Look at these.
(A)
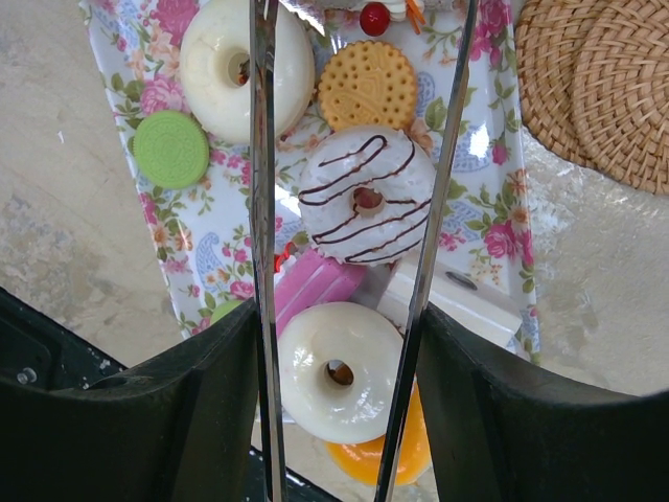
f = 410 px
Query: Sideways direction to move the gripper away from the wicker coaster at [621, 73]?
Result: left
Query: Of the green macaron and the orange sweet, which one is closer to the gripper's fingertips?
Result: orange sweet
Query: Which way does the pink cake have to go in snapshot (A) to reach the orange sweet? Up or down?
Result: down
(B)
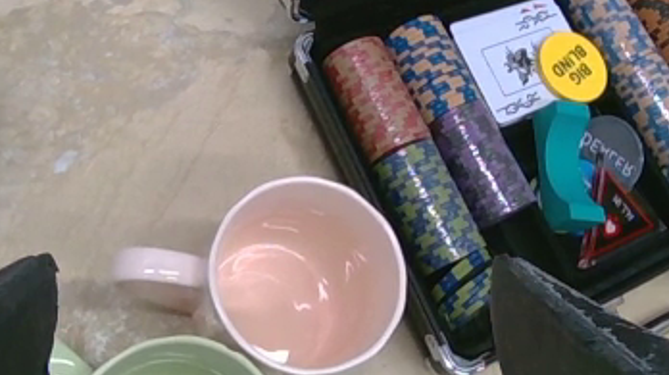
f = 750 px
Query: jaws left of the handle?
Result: No.
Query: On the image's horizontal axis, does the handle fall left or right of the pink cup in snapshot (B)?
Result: left
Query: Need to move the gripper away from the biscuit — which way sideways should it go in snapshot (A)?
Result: left
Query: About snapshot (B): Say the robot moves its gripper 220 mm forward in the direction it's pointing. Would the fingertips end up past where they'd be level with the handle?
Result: Yes.
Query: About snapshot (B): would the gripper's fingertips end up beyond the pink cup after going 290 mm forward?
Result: Yes.
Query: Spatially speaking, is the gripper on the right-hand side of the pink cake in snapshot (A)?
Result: Yes.
